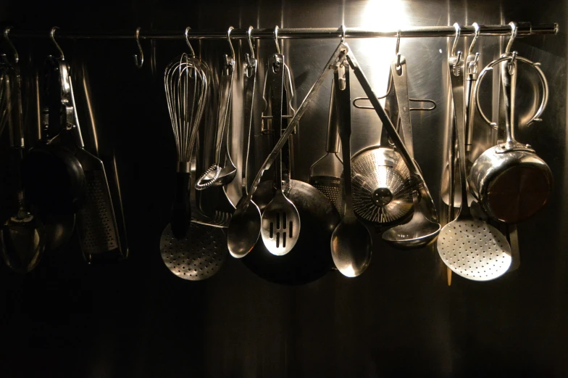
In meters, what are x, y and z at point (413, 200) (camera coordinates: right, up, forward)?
(0.22, -0.02, 0.78)

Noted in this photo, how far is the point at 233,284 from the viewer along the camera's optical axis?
87 centimetres

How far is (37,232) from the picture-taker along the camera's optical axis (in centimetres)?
84

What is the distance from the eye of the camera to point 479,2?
2.64 feet

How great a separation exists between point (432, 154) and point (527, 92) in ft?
0.64

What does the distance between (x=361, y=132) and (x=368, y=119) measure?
26mm

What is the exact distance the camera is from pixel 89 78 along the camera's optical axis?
86 cm

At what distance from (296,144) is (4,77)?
0.55 metres

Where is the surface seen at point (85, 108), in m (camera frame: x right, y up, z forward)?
(-0.38, 0.15, 0.86)

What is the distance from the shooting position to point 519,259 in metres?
0.80

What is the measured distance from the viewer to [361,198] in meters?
0.78

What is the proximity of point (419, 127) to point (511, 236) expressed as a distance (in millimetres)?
253

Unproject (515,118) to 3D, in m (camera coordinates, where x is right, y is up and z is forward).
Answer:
(0.41, 0.13, 0.80)

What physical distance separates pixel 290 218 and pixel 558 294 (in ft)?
1.71

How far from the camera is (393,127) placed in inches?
28.4

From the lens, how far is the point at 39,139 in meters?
0.83

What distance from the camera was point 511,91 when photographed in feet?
2.42

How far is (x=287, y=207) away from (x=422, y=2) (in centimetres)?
44

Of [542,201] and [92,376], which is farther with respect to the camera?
[92,376]
